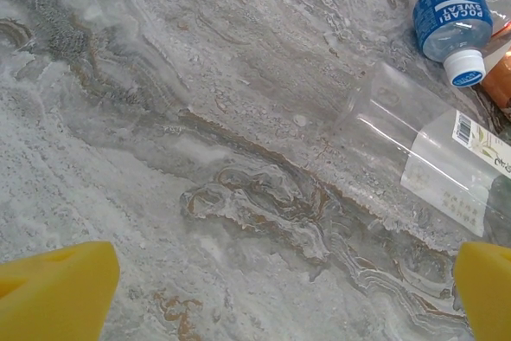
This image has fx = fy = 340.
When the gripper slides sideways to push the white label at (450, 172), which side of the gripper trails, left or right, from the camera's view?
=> left
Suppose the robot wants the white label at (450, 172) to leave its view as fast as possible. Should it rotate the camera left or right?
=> left
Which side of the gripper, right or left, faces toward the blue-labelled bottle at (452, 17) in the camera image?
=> right
